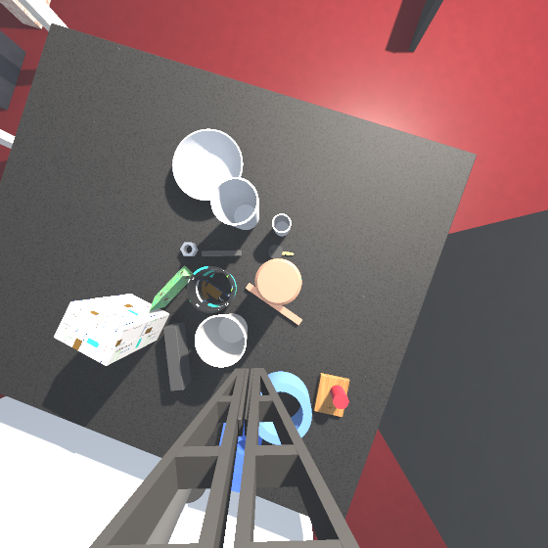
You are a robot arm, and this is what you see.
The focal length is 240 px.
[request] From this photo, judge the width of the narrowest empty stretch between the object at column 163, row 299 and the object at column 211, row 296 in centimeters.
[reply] ~2 cm
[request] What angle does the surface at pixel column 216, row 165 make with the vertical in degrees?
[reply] ~90 degrees
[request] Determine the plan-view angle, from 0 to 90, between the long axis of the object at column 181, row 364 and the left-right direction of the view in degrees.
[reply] ~83 degrees
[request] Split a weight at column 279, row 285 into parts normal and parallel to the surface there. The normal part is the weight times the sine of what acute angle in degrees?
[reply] ~90 degrees
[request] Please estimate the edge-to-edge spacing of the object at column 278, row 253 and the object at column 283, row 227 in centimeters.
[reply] ~2 cm
